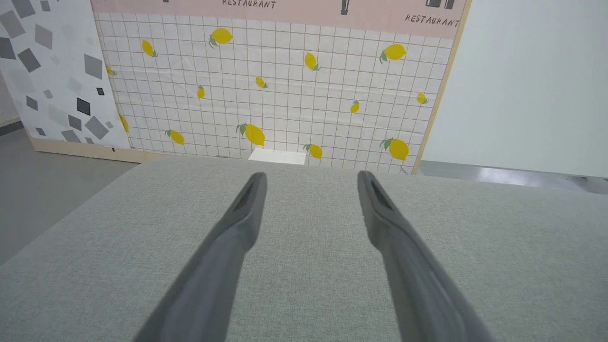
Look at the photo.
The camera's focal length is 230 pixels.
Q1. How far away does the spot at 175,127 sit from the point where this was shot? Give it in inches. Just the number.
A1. 39.4

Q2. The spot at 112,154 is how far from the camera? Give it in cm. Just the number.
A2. 110.4

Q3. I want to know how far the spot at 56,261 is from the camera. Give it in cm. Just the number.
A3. 24.9

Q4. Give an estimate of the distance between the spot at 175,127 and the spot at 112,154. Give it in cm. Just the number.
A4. 39.8

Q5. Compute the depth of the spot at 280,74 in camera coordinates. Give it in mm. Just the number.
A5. 859

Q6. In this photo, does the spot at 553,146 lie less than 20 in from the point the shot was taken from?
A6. No

